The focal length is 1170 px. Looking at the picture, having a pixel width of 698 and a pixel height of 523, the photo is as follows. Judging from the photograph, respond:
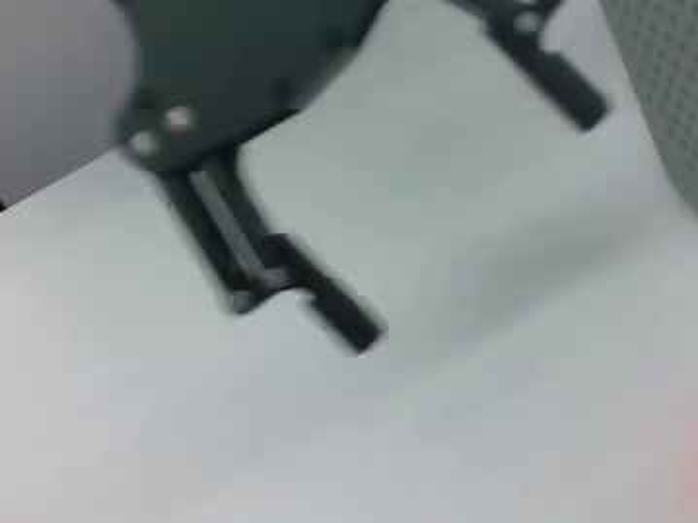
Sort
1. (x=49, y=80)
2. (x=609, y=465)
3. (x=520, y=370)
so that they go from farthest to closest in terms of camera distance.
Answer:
(x=49, y=80), (x=520, y=370), (x=609, y=465)

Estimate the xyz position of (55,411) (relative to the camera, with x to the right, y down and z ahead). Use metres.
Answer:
(-0.136, 0.069, 0.550)

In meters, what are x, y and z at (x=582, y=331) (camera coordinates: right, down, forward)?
(0.086, 0.026, 0.435)

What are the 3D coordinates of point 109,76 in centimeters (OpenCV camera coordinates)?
(-17.4, -13.5, 85.1)

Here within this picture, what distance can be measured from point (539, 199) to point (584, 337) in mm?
94

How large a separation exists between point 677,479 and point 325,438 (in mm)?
139

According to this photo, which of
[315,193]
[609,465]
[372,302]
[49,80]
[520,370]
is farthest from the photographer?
[49,80]

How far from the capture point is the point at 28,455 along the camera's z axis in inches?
20.92

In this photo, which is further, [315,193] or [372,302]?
[315,193]

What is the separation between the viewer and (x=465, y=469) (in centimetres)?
41.0

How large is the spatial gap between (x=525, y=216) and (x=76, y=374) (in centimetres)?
22.7

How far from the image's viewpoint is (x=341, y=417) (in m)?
0.458

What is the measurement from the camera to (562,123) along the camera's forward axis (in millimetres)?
548

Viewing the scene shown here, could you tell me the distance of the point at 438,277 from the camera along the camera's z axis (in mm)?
499

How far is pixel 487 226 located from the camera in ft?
1.678

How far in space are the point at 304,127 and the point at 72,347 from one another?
17.9cm

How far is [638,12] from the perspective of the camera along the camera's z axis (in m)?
0.378

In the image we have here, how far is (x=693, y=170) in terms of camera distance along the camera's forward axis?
0.415 m

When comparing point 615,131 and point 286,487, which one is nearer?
point 286,487

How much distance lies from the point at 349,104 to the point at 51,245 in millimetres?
192

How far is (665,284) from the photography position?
1.426 feet

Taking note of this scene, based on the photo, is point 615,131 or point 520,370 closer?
point 520,370
